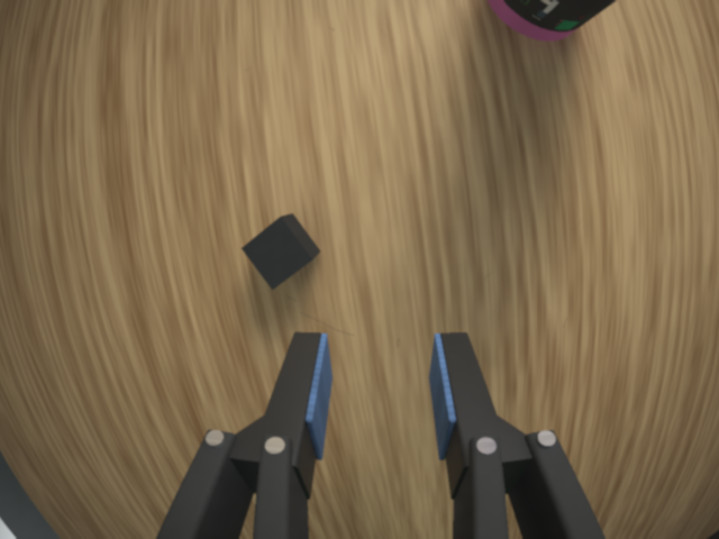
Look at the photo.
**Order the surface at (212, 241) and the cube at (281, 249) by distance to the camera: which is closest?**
the cube at (281, 249)

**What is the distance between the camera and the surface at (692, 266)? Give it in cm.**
17.6 centimeters

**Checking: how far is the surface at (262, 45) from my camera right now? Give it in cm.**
16.3 centimeters

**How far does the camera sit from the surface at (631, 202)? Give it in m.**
0.171 meters

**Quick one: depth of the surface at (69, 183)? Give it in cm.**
18.2 centimeters

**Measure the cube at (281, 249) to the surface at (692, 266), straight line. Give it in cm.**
27.5 centimeters

